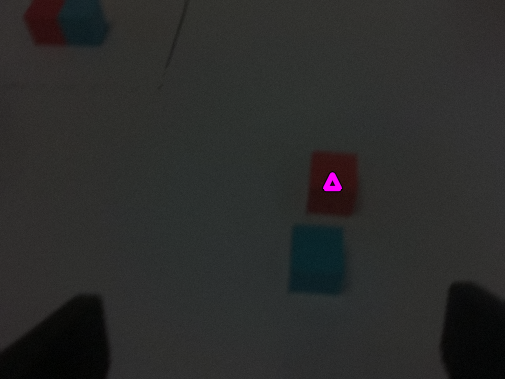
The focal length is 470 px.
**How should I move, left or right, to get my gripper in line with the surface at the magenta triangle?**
right

